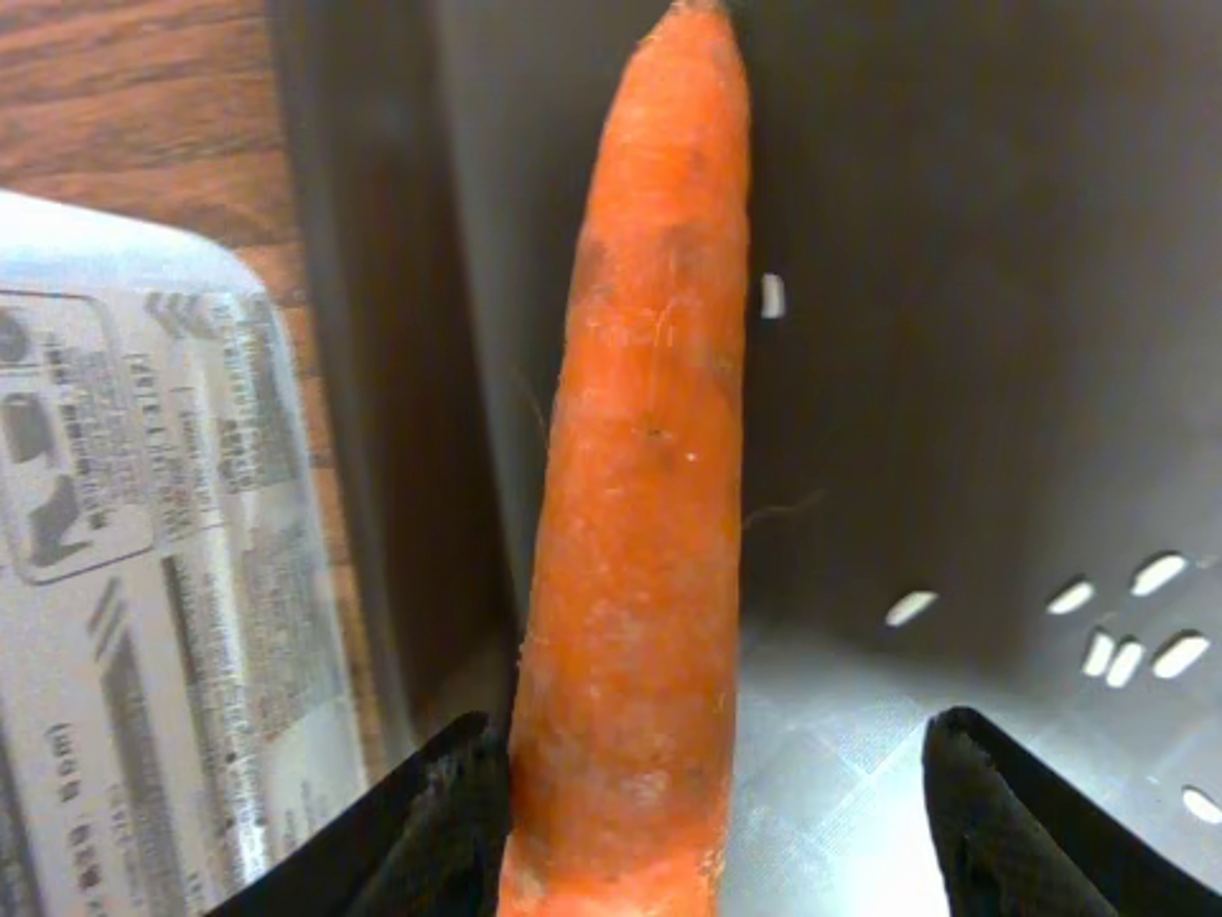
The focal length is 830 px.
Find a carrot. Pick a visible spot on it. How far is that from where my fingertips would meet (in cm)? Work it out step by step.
Where the fingertips would meet: at (710, 752), depth ≈ 9.5 cm
Carrot: at (625, 699), depth ≈ 8.5 cm
Ahead = object depth − fingertip depth = 8.5 − 9.5 = -1.0 cm
Right of the fingertips ≈ -0.9 cm
Down from the fingertips ≈ -0.9 cm
Straight-line distance = √(ahead² + right² + down²) = √((-1.0)² + (-0.9)² + (-0.9)²) = 1.6 cm
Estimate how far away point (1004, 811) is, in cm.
7.1
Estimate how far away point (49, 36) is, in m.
0.117
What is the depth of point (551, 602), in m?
0.089
